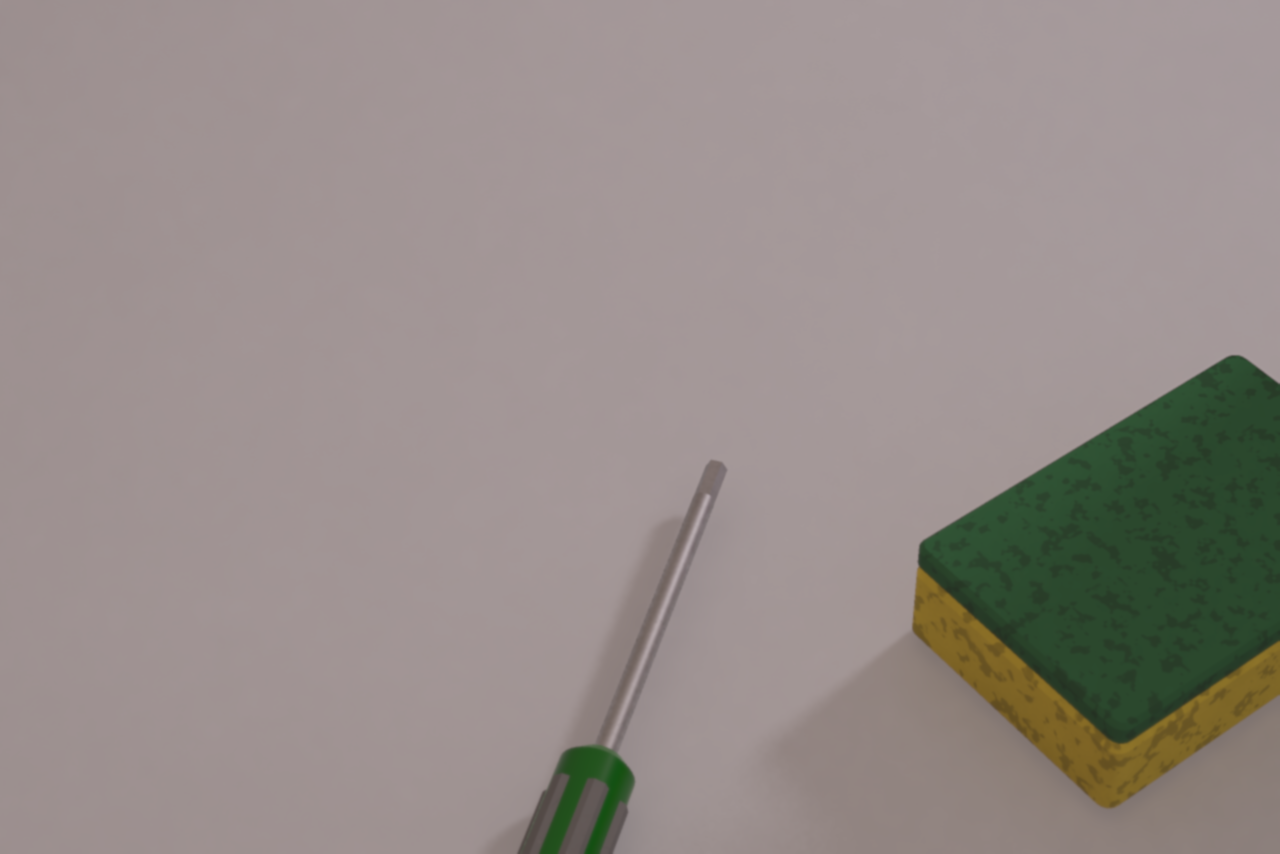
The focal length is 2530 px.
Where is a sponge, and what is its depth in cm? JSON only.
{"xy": [1124, 586], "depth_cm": 47.7}
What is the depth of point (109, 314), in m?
0.57
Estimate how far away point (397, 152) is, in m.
0.61
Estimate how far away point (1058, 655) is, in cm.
46.5
